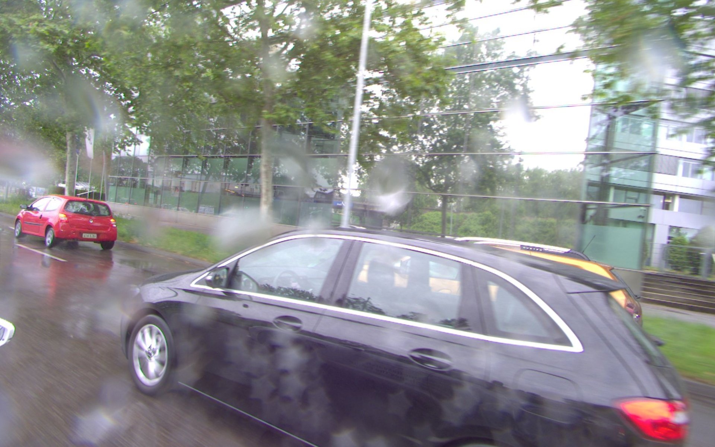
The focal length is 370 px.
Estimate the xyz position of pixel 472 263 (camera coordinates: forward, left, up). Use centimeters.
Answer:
(203, -63, -16)

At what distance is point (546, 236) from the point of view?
15.9m

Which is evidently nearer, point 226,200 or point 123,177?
point 123,177

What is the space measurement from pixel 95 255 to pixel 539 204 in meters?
16.6

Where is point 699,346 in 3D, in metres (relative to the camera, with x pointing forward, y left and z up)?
(7.28, -6.75, -2.15)

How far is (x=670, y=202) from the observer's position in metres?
40.8

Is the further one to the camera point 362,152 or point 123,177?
point 123,177

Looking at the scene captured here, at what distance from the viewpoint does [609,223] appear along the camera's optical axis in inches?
582

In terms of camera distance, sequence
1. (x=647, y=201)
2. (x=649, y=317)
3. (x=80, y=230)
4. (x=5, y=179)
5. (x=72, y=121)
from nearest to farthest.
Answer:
(x=649, y=317), (x=80, y=230), (x=647, y=201), (x=72, y=121), (x=5, y=179)

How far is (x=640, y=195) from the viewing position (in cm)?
1428

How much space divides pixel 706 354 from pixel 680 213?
3524 cm

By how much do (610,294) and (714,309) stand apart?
626 inches

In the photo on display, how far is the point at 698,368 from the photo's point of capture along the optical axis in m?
5.53

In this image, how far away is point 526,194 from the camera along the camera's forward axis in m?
16.4

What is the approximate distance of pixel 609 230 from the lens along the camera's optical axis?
48.4 ft

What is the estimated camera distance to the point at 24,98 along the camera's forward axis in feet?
71.9

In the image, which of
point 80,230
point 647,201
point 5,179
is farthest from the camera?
point 5,179

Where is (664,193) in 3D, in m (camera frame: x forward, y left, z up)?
(40.43, -33.57, 4.21)

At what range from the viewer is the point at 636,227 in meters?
14.3

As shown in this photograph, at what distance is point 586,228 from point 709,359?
31.8ft

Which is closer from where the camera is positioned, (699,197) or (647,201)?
(647,201)

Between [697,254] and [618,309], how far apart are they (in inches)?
885

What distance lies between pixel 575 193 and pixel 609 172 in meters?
1.39
